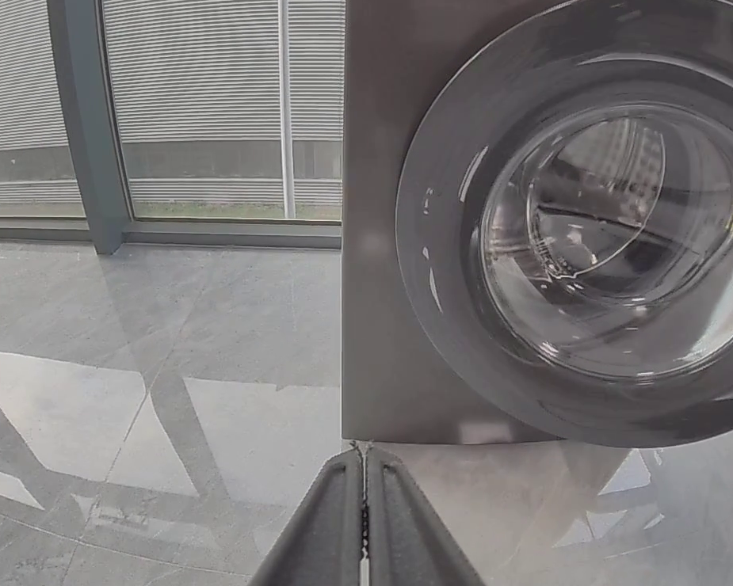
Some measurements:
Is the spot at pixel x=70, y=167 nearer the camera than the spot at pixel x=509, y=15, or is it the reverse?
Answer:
The spot at pixel x=509, y=15
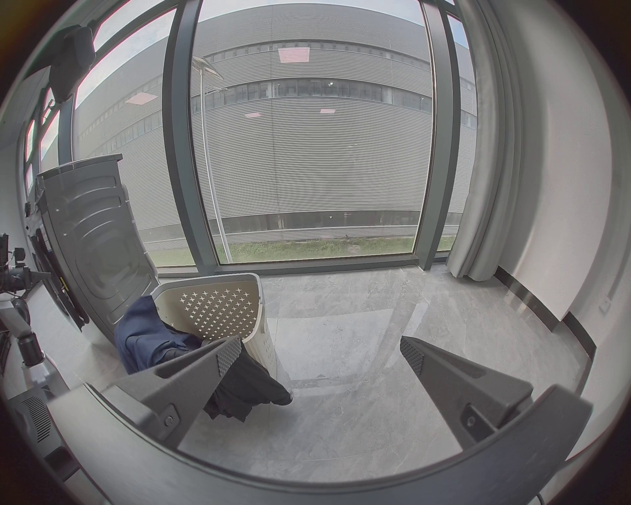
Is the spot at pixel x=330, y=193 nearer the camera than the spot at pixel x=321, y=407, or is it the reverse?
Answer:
The spot at pixel x=321, y=407
